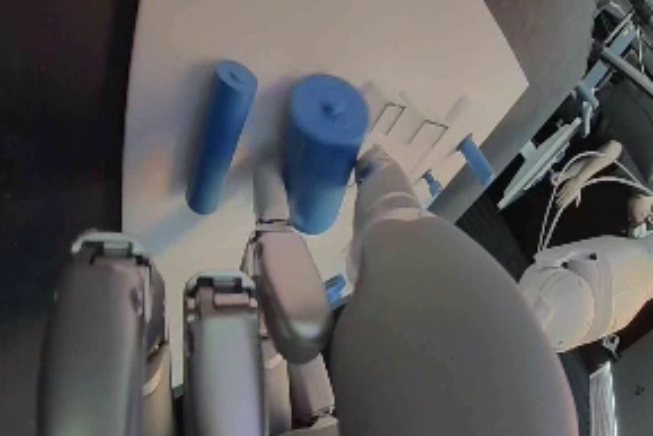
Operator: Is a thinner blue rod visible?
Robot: Yes.
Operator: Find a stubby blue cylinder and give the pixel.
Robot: (321, 147)
